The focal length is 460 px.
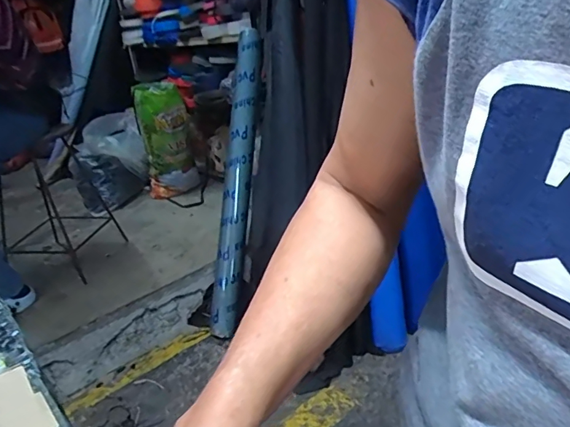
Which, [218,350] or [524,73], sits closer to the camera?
[524,73]

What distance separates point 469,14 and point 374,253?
20.5cm

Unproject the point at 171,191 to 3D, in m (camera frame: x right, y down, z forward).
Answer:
(-0.701, -0.138, 2.817)

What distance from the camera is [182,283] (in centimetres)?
186.0

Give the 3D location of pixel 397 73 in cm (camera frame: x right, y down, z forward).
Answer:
(6.8, -8.6, 28.2)

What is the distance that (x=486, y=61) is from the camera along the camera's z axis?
188mm

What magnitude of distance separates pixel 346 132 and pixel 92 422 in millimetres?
1681

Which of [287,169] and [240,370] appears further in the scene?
[287,169]

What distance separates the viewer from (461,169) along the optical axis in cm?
21.5

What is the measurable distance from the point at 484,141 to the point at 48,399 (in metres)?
0.464

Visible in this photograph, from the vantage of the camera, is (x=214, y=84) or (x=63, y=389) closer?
(x=63, y=389)

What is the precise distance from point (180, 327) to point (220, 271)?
0.337m

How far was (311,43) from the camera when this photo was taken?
1.745m

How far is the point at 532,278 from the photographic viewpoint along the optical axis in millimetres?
203

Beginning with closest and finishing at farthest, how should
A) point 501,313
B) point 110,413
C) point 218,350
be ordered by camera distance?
point 501,313 < point 110,413 < point 218,350

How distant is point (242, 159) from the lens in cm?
191.7

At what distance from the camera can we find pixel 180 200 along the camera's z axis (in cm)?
278.4

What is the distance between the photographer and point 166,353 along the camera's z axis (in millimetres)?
1874

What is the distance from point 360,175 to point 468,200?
12.9 cm

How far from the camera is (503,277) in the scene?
21.4 centimetres

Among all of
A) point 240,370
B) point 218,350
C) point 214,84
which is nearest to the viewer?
point 240,370

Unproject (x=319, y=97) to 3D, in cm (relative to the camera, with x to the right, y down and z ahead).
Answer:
(13.0, -43.9, 173.7)

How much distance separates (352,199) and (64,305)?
172.2cm
